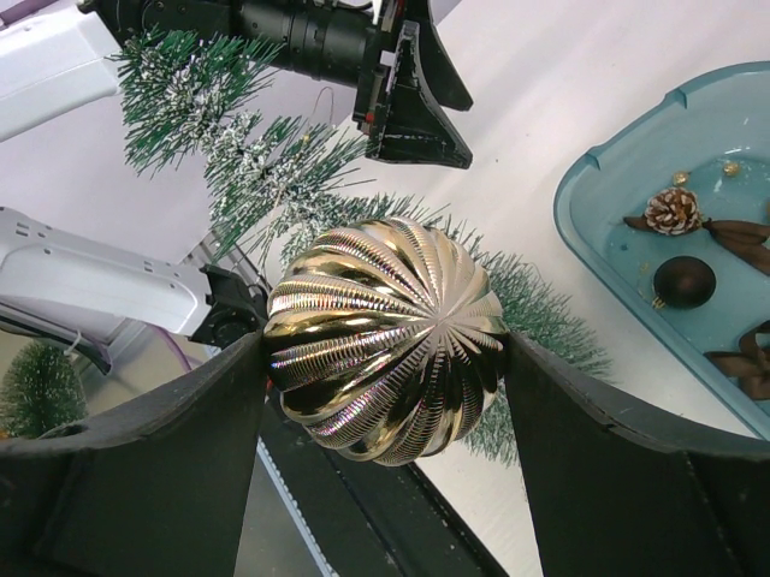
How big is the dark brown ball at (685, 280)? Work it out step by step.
Actual span ≈ 4.5 cm
Edges: (685, 256), (685, 308)
Span in the image = 308 − 256 = 52 px
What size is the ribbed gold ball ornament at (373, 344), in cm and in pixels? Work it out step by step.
Actual span ≈ 7.1 cm
Edges: (270, 379), (500, 302)
Span in the image = √((500 − 270)² + (379 − 302)²) = 243 px
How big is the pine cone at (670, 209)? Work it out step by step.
Actual span ≈ 4.5 cm
Edges: (665, 189), (677, 234)
Span in the image = √((677 − 665)² + (234 − 189)²) = 47 px
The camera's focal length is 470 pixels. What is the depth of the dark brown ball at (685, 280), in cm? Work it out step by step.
Distance from the camera = focal length × actual span / span in the image = 470 × 4.5 / 52 = 40.7 cm
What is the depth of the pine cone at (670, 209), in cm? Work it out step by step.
Distance from the camera = focal length × actual span / span in the image = 470 × 4.5 / 47 = 45.0 cm
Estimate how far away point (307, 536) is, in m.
0.489
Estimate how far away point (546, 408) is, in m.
0.108
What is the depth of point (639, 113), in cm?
54.6
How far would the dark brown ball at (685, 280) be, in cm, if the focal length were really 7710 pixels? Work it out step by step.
Distance from the camera = focal length × actual span / span in the image = 7710 × 4.5 / 52 = 667.2 cm
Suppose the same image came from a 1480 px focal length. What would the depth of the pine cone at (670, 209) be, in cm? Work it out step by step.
Distance from the camera = focal length × actual span / span in the image = 1480 × 4.5 / 47 = 141.7 cm
